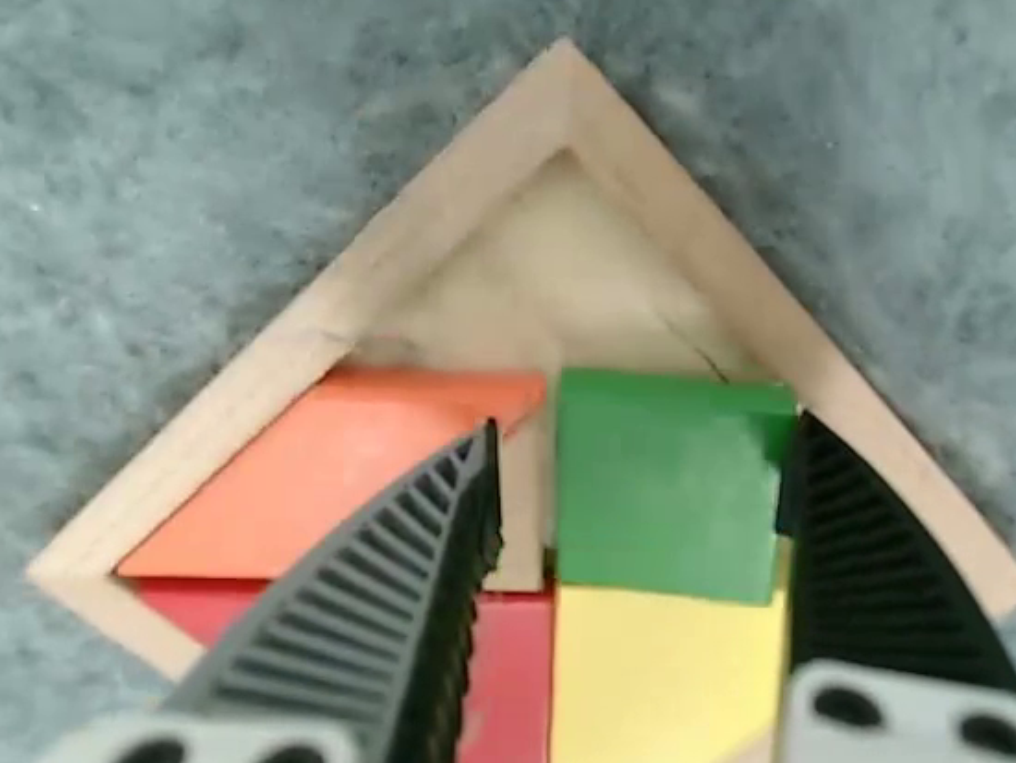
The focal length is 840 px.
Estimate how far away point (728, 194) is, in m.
0.124
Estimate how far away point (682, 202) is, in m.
0.120
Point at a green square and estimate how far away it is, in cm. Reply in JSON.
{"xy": [671, 460], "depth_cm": 12.6}
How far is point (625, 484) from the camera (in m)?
0.128
